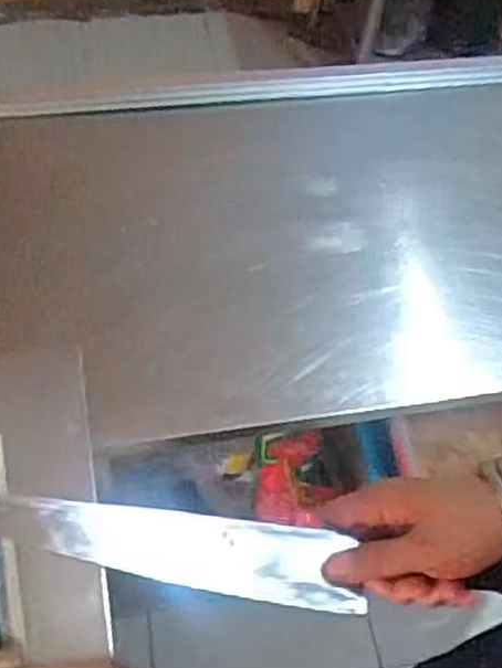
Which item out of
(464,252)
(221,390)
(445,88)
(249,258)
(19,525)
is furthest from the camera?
(445,88)

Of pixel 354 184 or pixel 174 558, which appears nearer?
pixel 174 558

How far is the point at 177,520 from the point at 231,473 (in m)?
0.83

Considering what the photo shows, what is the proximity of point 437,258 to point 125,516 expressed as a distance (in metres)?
0.60

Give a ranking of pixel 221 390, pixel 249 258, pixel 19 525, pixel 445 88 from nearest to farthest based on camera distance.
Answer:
1. pixel 19 525
2. pixel 221 390
3. pixel 249 258
4. pixel 445 88

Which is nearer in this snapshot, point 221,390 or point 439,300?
point 221,390

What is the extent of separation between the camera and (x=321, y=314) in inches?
34.71

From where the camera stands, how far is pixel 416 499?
20.42 inches

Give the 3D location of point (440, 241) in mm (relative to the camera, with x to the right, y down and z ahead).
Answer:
(241, -119, 982)

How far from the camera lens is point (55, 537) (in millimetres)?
459

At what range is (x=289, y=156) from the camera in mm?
966

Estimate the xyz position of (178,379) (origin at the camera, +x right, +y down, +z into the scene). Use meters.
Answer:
(-0.075, 0.046, 0.801)

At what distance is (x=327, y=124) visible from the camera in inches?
40.70

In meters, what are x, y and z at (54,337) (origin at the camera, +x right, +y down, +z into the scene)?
(-0.204, 0.003, 0.797)

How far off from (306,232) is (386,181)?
0.15m

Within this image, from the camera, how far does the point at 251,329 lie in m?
0.85

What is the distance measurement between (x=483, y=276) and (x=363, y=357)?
219mm

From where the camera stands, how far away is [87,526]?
1.536 ft

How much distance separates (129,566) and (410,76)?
855 millimetres

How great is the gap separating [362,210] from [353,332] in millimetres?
184

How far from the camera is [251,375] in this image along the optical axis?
0.81 m

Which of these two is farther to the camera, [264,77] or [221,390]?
[264,77]

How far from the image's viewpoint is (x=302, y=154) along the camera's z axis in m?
0.98
